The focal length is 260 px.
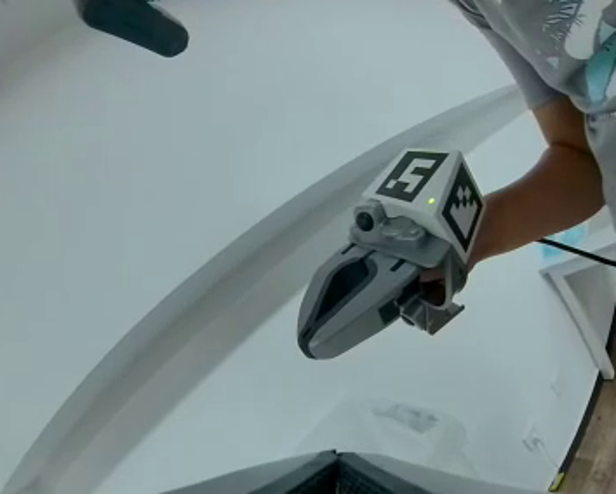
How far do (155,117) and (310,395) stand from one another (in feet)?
2.541

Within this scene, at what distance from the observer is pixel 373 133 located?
2.337 feet

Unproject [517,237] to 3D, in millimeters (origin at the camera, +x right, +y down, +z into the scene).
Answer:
(235, -24, 251)

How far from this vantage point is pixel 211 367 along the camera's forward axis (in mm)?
567

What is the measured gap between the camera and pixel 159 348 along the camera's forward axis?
1.864ft

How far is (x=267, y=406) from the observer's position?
543 millimetres

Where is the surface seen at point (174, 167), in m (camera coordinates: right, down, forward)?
(-0.286, -0.179, 0.562)

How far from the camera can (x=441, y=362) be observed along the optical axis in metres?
0.623

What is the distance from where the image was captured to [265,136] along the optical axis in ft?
2.069

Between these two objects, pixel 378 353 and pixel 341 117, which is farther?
pixel 341 117

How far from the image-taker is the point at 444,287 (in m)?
0.203

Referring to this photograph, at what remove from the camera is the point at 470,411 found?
0.567m

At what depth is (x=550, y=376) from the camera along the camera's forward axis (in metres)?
0.641

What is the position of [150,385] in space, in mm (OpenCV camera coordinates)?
(-390, 307, 530)

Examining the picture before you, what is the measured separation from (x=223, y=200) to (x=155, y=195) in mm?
144

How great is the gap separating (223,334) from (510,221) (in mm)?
609

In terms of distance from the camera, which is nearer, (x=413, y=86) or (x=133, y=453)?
(x=133, y=453)

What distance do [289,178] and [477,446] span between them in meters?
0.897

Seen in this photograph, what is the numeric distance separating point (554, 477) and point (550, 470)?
0.152 ft

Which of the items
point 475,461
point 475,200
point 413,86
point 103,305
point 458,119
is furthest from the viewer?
point 458,119

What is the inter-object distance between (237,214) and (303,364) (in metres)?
0.377

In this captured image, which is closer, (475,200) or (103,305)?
(475,200)

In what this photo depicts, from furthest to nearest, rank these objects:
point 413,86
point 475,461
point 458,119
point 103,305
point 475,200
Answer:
point 458,119 > point 413,86 > point 475,461 > point 103,305 > point 475,200
